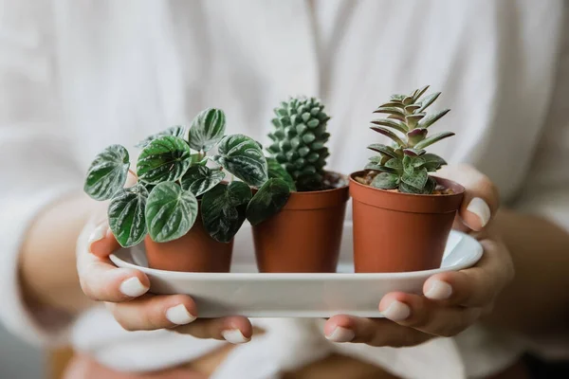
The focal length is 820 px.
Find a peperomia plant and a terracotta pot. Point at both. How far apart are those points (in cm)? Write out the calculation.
Peperomia plant: pixel (187, 184), depth ≈ 44.3 cm
Terracotta pot: pixel (401, 227), depth ≈ 45.7 cm
Difference in the image plane ≈ 12.1 cm
Depth difference = 45.7 - 44.3 = 1.4 cm
Total distance = √(difference in the image plane² + depth difference²) = √(12.1² + 1.4²) = 12.2 cm
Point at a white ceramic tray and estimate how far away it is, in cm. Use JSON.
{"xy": [293, 287], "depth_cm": 43.8}
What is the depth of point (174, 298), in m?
0.43
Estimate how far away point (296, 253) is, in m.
0.48
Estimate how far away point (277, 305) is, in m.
0.44
